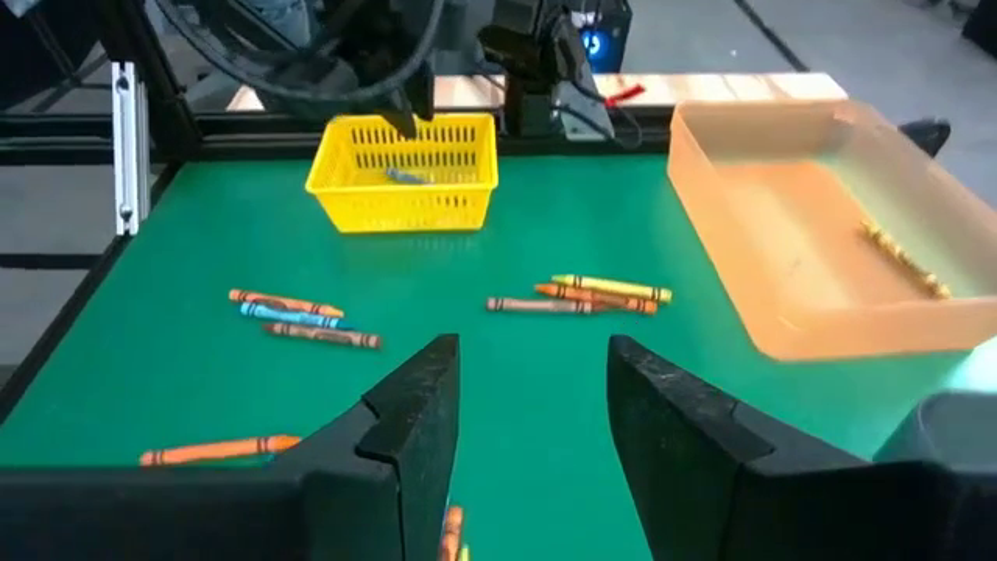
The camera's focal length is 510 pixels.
the way the blue crayon near <254, 310> has to move sideways to be horizontally centred in the shot: right.
The side of the image the blue crayon near <254, 310> must move toward to reach the orange crayon near <645, 306> is the right.
